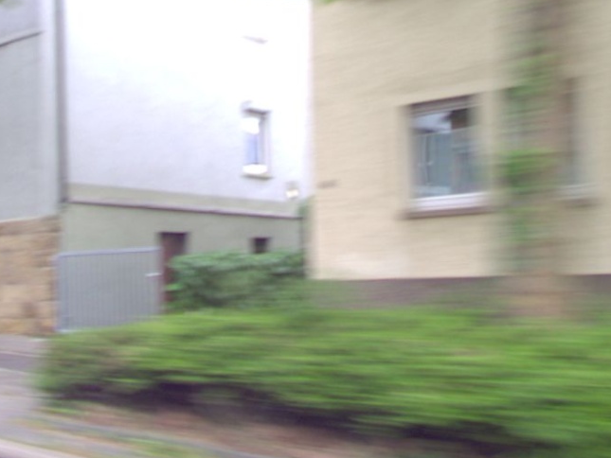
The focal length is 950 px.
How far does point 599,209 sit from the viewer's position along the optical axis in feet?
36.4

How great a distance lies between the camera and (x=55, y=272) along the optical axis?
1656 cm

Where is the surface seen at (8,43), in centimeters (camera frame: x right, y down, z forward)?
(-560, -340, 1723)

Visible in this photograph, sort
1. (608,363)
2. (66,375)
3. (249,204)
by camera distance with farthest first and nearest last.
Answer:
(249,204) > (66,375) > (608,363)

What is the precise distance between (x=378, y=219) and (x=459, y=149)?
1.36 metres

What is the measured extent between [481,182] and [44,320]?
8.42 m

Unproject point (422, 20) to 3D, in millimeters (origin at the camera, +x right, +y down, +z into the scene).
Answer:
(1477, -2620, 12447)

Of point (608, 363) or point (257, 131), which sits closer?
point (608, 363)

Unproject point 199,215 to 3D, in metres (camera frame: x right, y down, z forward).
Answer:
(-2.28, -0.28, 19.87)

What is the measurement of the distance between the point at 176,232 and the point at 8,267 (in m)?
3.64

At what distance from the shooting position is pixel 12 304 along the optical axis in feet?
55.7

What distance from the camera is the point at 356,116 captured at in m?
12.9

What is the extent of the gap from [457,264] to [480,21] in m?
2.94

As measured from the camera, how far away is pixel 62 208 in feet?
55.1

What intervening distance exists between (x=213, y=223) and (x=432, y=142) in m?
8.51

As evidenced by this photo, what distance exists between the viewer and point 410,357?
5510 mm

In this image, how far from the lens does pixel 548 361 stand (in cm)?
509

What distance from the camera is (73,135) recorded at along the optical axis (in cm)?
1720

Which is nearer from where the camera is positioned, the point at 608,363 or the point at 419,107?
the point at 608,363

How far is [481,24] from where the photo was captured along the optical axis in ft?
39.2

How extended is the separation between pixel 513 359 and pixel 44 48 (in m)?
13.7

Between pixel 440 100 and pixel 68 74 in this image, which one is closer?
pixel 440 100

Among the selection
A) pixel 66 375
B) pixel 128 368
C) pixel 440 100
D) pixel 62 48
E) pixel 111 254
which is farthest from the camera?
pixel 62 48
